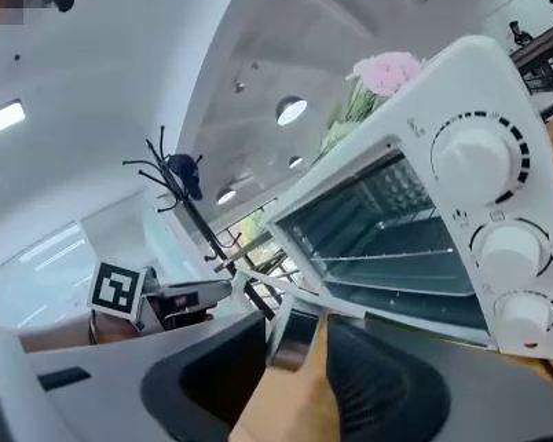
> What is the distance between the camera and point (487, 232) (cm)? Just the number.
8.7
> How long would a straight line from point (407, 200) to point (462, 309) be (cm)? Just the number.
26.1
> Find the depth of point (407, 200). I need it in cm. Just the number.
37.8
